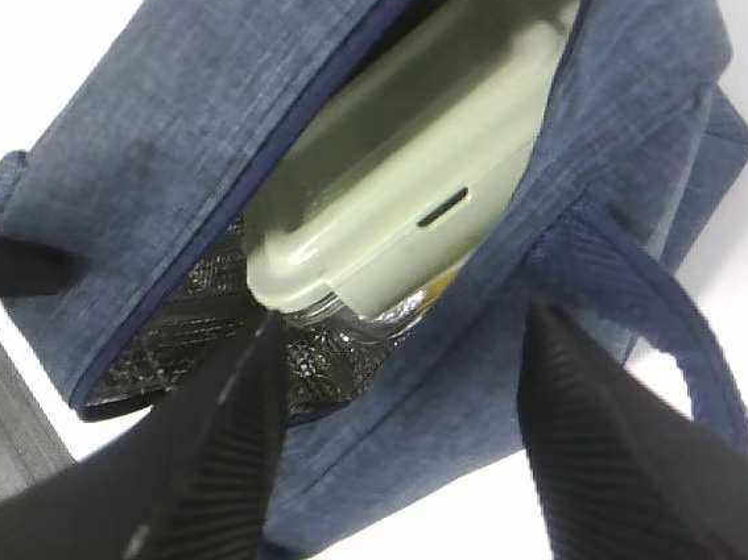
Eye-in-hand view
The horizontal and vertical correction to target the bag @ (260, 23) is 3.0 centimeters left and 5.4 centimeters up.
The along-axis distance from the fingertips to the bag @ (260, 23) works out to 4.8 centimeters.
